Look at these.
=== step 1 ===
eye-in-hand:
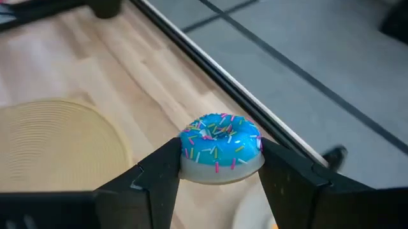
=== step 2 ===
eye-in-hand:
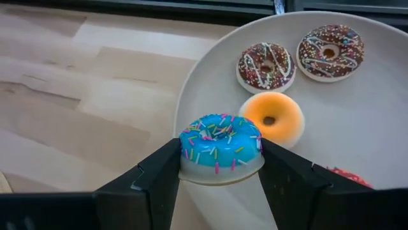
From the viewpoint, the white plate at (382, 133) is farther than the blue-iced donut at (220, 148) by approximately 5.9 cm.
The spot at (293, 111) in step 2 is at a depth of 15.3 cm.
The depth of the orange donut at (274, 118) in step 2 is 16.1 cm.
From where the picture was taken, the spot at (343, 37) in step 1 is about 189.8 cm away.
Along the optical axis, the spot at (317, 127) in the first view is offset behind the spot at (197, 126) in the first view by 126.6 cm.
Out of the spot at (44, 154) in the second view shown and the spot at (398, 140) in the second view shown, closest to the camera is the spot at (398, 140) in the second view shown.
